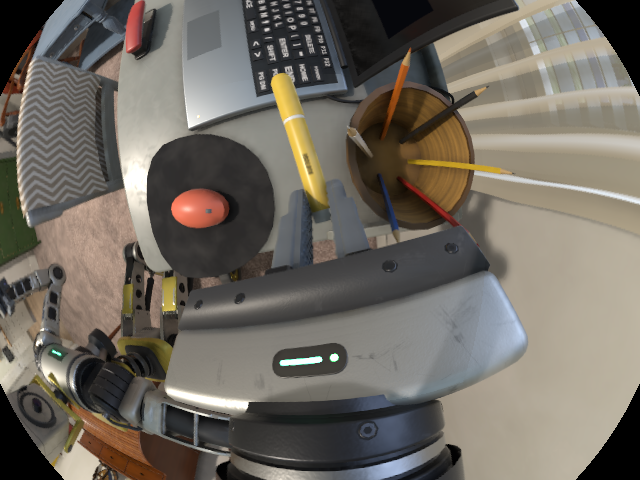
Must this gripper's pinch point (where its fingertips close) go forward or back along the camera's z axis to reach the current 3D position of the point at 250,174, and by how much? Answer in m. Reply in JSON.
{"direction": "forward", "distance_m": 0.137}

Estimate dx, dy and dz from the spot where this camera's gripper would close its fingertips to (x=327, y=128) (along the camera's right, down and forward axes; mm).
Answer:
(12, -133, 133)

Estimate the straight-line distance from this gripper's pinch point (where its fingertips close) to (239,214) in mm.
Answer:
194

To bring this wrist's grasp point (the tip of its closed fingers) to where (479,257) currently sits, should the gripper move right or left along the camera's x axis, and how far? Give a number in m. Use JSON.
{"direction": "right", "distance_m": 0.048}

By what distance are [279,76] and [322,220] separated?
11.7cm

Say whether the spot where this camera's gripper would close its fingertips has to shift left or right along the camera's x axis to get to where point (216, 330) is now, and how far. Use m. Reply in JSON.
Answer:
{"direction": "left", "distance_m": 0.033}

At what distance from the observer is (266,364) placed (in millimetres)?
47

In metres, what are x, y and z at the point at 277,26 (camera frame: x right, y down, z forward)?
(-0.065, -0.328, 0.201)

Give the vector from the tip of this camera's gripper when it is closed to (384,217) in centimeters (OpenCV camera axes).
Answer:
(7.3, 0.6, 7.9)

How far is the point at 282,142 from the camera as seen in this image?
28.2 centimetres

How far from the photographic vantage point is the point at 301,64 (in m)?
0.229

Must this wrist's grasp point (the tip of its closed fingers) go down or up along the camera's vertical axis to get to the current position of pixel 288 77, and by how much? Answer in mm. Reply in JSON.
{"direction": "up", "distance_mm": 93}

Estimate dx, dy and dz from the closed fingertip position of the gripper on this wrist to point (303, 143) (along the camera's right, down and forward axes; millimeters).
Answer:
(-10, -35, -14)

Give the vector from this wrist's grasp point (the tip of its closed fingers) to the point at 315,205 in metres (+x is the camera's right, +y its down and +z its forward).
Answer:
(-0.002, 0.008, -0.006)

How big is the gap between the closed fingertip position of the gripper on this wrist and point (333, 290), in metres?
0.101

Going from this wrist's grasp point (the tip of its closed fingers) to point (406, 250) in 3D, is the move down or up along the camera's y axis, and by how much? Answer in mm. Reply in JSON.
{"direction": "down", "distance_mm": 35}

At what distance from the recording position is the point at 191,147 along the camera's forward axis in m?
0.261

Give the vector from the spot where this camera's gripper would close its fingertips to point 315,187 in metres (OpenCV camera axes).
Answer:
(-0.002, -0.004, -0.009)

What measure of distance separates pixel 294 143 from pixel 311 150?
0.043ft

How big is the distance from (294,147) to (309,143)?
1.1 centimetres
